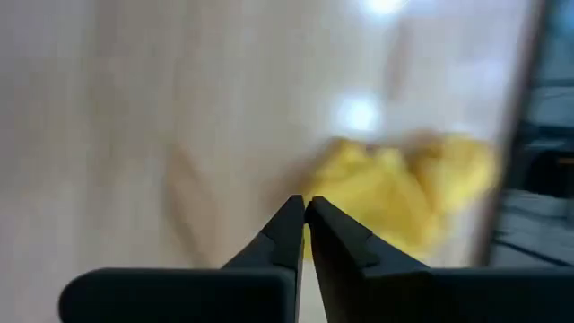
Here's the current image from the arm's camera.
Is point (213, 278) located more distant from the camera compared to point (410, 135)? Answer: No
What depth would a depth sensor at the camera report for point (314, 289)? Reply in plain English. Answer: 0.281m, roughly.
I'm wondering how far point (32, 309) is from point (314, 289). Reply in plain English. Answer: It's about 0.211m.
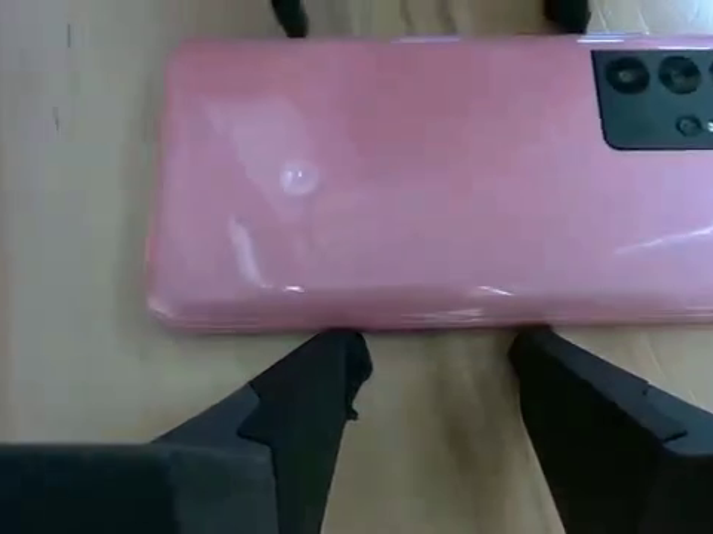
What depth would a depth sensor at the camera report for point (465, 175)? Reply in plain English. Answer: 0.104m, roughly.
I'm wondering how far point (465, 153) is from point (389, 100). Reply in plain English. Answer: It's about 0.022m.
